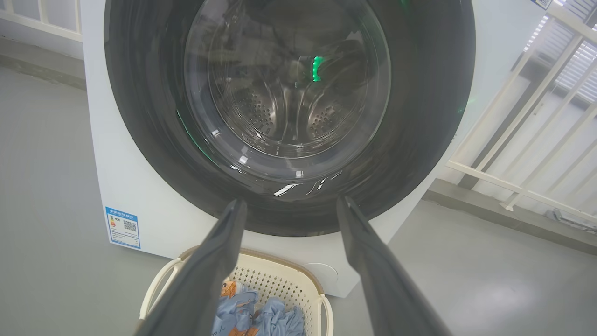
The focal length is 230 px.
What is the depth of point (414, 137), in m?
0.330
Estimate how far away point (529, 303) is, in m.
0.875
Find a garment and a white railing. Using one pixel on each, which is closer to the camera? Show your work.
Garment: pixel (276, 322), depth ≈ 42.8 cm
White railing: pixel (52, 28), depth ≈ 103.7 cm
Depths: 42.8 < 103.7
Closer to the camera: garment
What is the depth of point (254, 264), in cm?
50.1
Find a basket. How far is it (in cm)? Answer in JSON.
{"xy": [270, 276], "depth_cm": 51.3}
